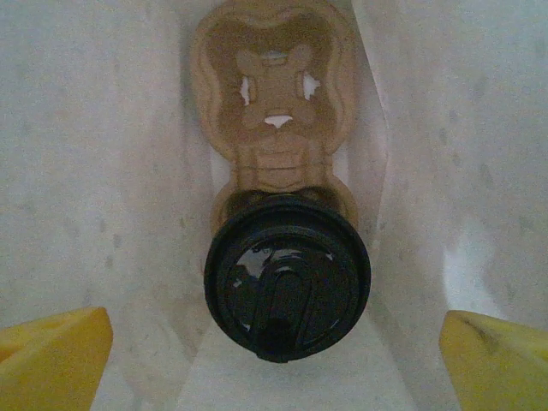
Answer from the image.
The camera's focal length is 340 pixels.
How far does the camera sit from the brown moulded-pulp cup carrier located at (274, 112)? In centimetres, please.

25.0 centimetres

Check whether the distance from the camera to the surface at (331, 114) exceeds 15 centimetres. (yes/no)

yes

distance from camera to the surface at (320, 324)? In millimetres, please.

167 millimetres

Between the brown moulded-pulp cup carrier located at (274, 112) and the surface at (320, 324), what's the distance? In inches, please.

6.1 inches

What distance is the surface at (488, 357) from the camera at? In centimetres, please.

7.6 centimetres

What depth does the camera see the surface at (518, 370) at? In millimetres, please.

67 millimetres

